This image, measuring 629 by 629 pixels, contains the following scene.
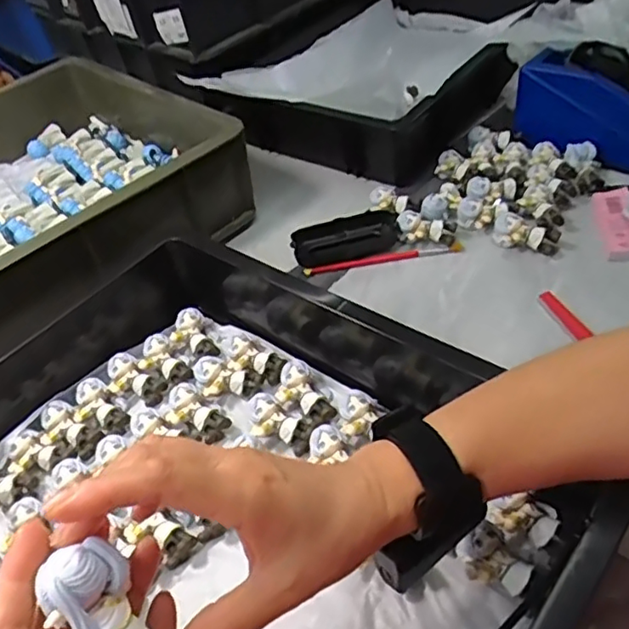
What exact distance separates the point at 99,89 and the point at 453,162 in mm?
478

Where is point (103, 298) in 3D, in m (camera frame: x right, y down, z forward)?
(-0.213, -0.016, 0.600)

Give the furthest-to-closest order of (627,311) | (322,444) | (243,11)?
1. (243,11)
2. (627,311)
3. (322,444)

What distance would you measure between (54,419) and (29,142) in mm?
455

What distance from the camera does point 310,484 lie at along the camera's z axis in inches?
10.74

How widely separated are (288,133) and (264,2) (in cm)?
17.2

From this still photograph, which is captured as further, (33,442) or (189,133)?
(189,133)

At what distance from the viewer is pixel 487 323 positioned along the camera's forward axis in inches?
20.99

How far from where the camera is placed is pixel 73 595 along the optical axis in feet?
0.71

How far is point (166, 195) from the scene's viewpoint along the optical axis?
1.943 feet

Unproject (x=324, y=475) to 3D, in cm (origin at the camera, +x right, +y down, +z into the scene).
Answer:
(0.5, 7.6, 28.1)

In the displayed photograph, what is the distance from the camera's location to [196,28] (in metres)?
0.68

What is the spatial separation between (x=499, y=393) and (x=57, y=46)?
1.07 metres

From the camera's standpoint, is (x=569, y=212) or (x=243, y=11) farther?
(x=243, y=11)

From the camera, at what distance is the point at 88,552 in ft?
0.75

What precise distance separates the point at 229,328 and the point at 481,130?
331mm

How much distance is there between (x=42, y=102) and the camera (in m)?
0.79

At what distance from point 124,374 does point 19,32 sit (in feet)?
4.90

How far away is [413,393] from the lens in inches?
18.50

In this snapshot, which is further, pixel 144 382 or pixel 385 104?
pixel 385 104

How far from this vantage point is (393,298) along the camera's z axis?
1.863ft

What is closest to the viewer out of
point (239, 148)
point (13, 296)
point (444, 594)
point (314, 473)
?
point (314, 473)

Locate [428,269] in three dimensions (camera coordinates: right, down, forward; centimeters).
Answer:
(10.9, -4.4, 56.9)
